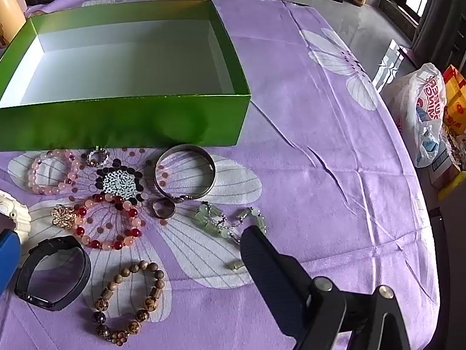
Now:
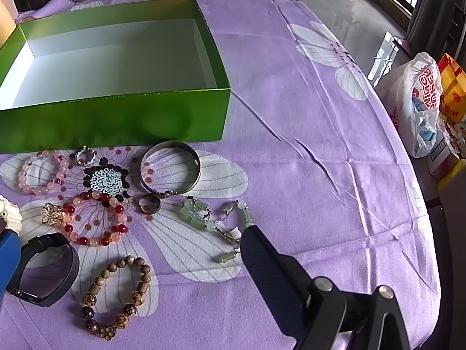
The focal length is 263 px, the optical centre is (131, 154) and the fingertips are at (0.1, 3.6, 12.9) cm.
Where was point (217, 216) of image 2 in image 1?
[231, 223]
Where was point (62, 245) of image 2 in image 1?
[73, 247]
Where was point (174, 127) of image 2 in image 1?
[189, 130]
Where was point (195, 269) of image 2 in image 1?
[209, 276]
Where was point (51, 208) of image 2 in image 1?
[63, 210]
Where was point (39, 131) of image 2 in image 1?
[50, 129]
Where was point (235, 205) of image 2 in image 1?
[249, 212]
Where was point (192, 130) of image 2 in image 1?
[208, 134]
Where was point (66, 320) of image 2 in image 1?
[76, 324]
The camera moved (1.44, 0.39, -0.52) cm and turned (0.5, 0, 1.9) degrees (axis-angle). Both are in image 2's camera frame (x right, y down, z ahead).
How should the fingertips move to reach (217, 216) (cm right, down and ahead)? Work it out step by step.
Same point in image 1: (231, 223)
Lens distortion: too large to triangulate
Depth by eye ≈ 22.3 cm
Right of the camera ≈ 7.7 cm
Down from the camera ≈ 5.6 cm
From the fingertips = (right, down, depth) - fingertips = (7.7, 5.6, 22.3) - (0.1, 3.6, 12.9) = (7.6, 2.0, 9.4) cm
Would the fingertips close on that exact spot? no
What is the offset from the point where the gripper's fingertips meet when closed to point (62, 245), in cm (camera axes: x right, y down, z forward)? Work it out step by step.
Same point in image 1: (73, 247)
Lens distortion: too large to triangulate
Depth by eye ≈ 22.6 cm
Right of the camera ≈ -6.4 cm
Down from the camera ≈ 8.3 cm
From the fingertips = (right, down, depth) - fingertips = (-6.4, 8.3, 22.6) - (0.1, 3.6, 12.9) = (-6.5, 4.7, 9.7) cm
Would the fingertips close on that exact spot? no
